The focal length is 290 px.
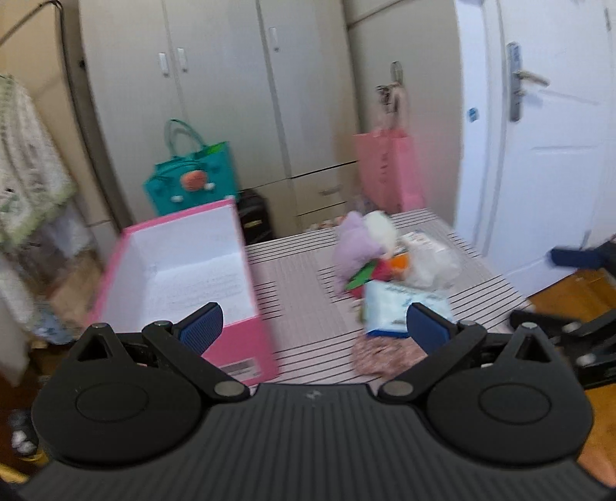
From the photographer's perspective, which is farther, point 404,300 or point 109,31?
point 109,31

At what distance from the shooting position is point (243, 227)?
1013 mm

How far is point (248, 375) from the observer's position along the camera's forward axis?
28.4cm

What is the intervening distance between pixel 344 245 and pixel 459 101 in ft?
1.659

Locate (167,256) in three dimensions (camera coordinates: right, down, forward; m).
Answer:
(-0.264, 0.034, 0.485)

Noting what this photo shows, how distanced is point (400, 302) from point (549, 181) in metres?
0.878

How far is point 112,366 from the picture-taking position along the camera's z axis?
0.198 ft

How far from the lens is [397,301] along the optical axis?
322mm

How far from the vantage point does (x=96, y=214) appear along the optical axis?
1075mm

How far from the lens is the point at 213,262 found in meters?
0.506

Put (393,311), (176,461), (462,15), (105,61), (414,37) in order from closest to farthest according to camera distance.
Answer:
(176,461) < (393,311) < (462,15) < (414,37) < (105,61)

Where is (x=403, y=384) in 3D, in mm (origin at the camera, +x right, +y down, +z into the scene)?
(22, 35, 60)

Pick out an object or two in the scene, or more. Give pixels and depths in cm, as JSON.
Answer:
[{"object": "purple plush", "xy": [352, 247], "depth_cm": 37.9}, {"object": "white plush", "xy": [381, 227], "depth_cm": 43.1}, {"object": "white door", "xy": [547, 135], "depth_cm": 63.8}, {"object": "striped table", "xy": [300, 308], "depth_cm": 40.0}, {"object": "open pink box", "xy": [181, 266], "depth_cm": 50.2}, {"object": "pink floral cloth", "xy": [385, 357], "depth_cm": 27.3}]

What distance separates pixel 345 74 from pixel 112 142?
99.3 centimetres

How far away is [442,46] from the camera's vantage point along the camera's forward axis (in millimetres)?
551

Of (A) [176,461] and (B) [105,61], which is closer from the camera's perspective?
(A) [176,461]

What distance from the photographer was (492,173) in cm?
67.9

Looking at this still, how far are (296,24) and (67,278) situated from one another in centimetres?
140.8
